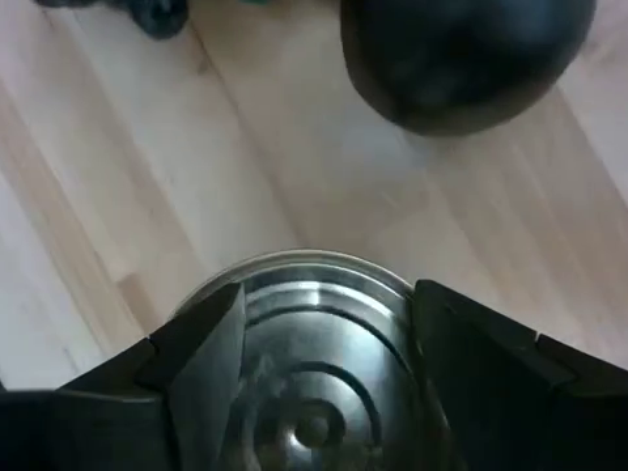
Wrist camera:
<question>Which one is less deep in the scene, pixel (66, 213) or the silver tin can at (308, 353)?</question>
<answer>the silver tin can at (308, 353)</answer>
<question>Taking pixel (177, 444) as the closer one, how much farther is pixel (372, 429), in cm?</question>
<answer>4.7 centimetres</answer>
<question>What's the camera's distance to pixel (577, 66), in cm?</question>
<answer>12.4 centimetres</answer>
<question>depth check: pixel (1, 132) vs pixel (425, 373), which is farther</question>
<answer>pixel (1, 132)</answer>
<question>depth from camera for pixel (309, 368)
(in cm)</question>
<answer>10.7 centimetres</answer>
